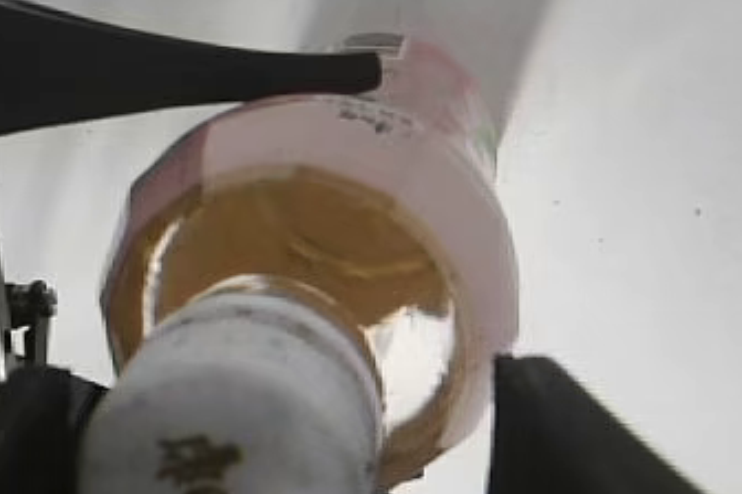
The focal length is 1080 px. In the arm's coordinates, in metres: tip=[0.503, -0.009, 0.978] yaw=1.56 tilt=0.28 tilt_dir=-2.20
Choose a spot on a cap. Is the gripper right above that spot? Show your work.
Cap: pixel (232, 486)
Going straight down, the gripper lands at: (281, 440)
Gap right in the image ≈ 0.000 m
Gap up in the image ≈ 0.005 m (as if seen from straight overhead; perspective puts the point's pixel below the landing spot)
Image right, in the arm's axes = (cos(yaw), sin(yaw)) = (cos(1.56), sin(1.56)) = (0.011, 1.000)
Image up, in the arm's axes = (-sin(yaw), cos(yaw)) = (-1.000, 0.011)
Move = gap right × image right + gap up × image up = 0.000 × (0.011, 1.000) + 0.005 × (-1.000, 0.011) = (-0.005, 0.000) m
Goal = tip + move = (0.503, -0.009) + (-0.005, 0.000) = (0.498, -0.009) m
Distance to move = √((-0.005)² + 0.000²) = 0.005 m
Lined up (within 0.02 m)? 0.005 < 0.02, so yes
